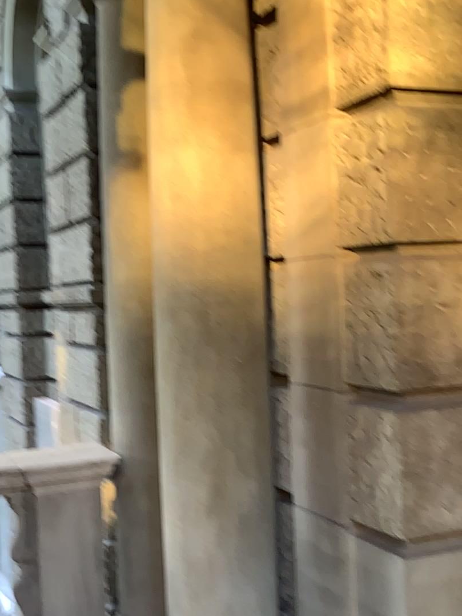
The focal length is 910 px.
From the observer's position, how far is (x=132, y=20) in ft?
12.3

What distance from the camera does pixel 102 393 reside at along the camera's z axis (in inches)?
152

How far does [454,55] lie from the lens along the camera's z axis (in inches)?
124

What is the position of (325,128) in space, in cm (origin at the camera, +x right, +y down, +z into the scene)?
(35, -66, 335)

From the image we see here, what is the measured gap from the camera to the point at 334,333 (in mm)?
3353

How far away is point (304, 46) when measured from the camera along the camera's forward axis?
3.47 meters

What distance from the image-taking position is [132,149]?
3.79m

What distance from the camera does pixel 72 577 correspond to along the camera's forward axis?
146 inches

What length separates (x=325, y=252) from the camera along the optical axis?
11.1 feet

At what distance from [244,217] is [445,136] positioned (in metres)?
0.76

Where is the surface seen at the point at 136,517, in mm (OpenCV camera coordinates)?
(-397, 885, 3826)

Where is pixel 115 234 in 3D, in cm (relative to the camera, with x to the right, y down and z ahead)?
(-49, -31, 387)

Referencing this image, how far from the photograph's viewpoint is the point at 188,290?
317cm

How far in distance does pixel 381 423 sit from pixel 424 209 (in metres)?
0.75

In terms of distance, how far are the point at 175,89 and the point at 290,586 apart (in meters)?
2.00

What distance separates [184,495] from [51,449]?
846mm
